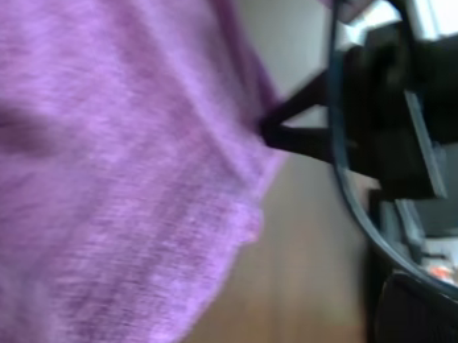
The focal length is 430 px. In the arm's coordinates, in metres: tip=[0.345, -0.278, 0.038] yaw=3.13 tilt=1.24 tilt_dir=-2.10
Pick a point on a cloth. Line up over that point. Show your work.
Cloth: pixel (11, 93)
Spot straight below the gripper: (50, 307)
Error right in the image ~ -0.027 m
Error up in the image ~ 0.055 m
Image right, in the arm's axes = (cos(yaw), sin(yaw)) = (cos(3.13), sin(3.13)) = (-1.000, 0.012)
Image up, in the arm's axes = (-sin(yaw), cos(yaw)) = (-0.012, -1.000)
Move = error right * image right + error up * image up = -0.027 * (-1.000, 0.012) + 0.055 * (-0.012, -1.000) = (0.026, -0.055) m
New position = tip + move = (0.345, -0.278) + (0.026, -0.055) = (0.371, -0.333) m
Distance to move = sqrt(0.026**2 + (-0.055)**2) = 0.061 m
Lined up before moving (within 0.02 m)? 0.061 >= 0.02, so no
